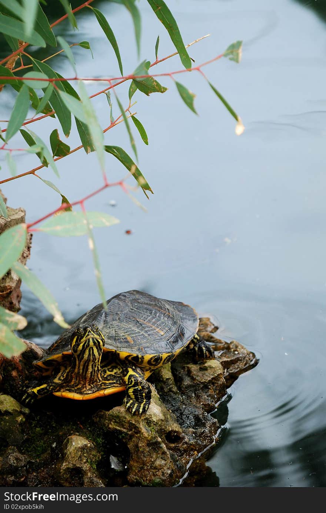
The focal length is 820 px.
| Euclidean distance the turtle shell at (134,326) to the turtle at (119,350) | 2.2 inches |
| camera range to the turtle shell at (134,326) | 36.7 inches |
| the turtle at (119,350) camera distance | 34.8 inches |
